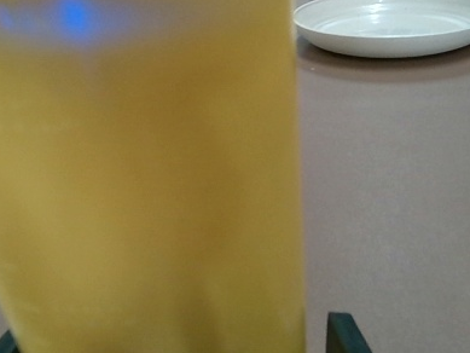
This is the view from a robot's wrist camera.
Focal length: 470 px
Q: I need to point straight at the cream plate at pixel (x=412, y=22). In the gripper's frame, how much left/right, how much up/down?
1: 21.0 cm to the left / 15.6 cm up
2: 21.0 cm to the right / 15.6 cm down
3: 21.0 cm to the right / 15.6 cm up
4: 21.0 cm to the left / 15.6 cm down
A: 3
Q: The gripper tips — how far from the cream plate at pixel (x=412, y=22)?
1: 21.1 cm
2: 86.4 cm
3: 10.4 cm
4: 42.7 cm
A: 4
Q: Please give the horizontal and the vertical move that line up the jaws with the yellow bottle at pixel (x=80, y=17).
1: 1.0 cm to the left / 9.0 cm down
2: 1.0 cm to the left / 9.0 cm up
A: 2
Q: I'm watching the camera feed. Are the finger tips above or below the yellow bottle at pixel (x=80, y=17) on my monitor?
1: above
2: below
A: 2
